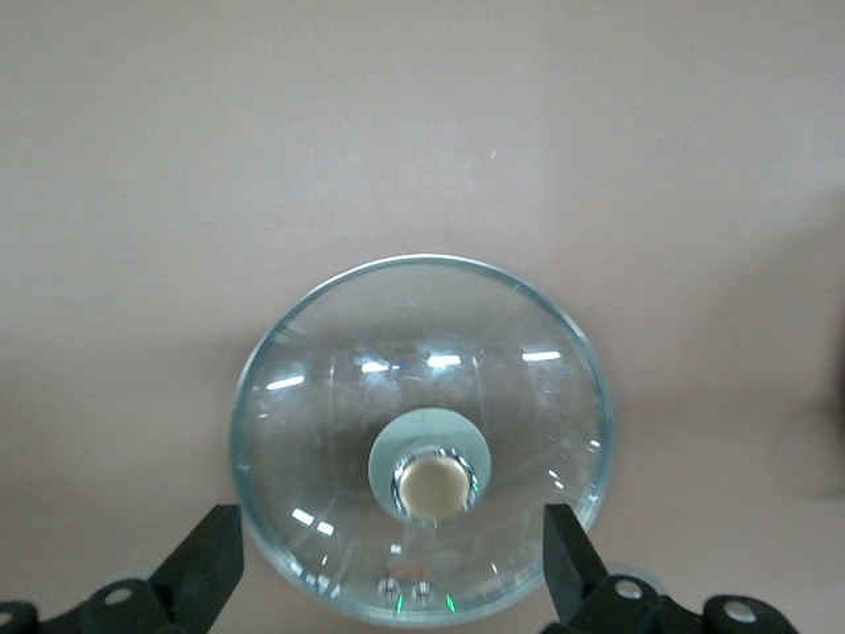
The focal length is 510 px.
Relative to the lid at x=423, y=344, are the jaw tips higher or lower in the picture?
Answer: The jaw tips are lower in the picture.
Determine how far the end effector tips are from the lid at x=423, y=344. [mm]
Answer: The fingertips are 159 millimeters from the lid at x=423, y=344.
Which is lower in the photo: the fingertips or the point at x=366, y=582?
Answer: In the photo, the point at x=366, y=582 appears lower than the fingertips.
